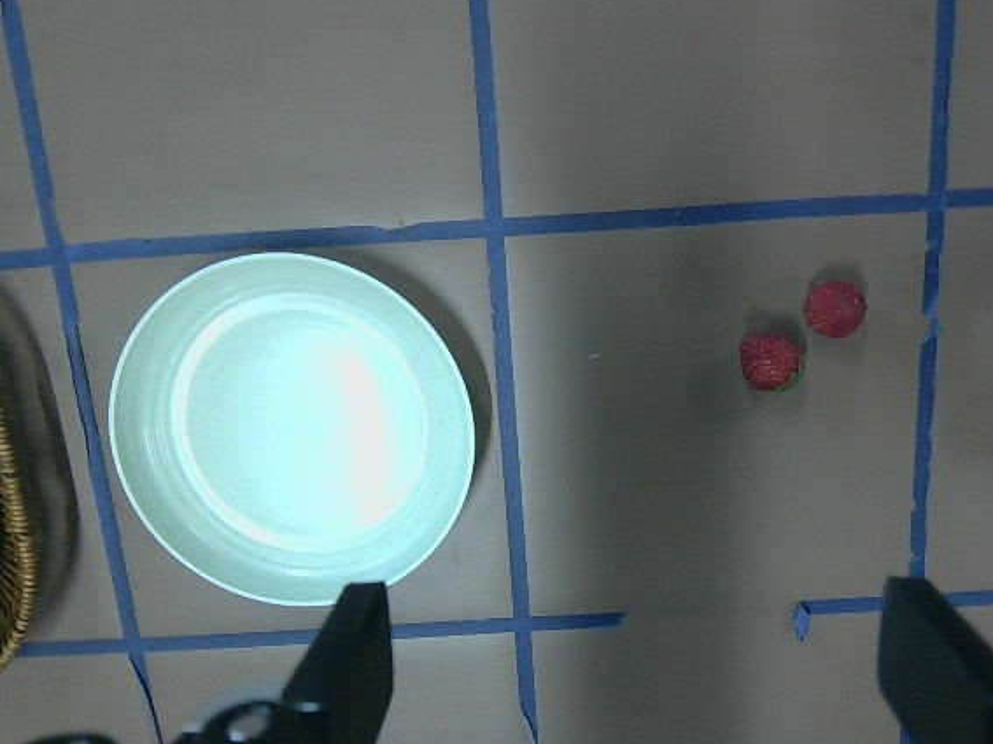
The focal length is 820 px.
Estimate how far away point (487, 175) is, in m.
0.438
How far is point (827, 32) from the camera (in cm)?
42.2
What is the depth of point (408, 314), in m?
0.439
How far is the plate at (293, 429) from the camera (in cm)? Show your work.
Real span ≈ 19.8 cm
Opposite edges: (123, 481), (459, 372)
Apparent span = √((459 - 123)² + (481 - 372)²) = 353 px
Distance from the camera = focal length × real span / apparent span = 820 × 19.8 / 353 = 46.0 cm
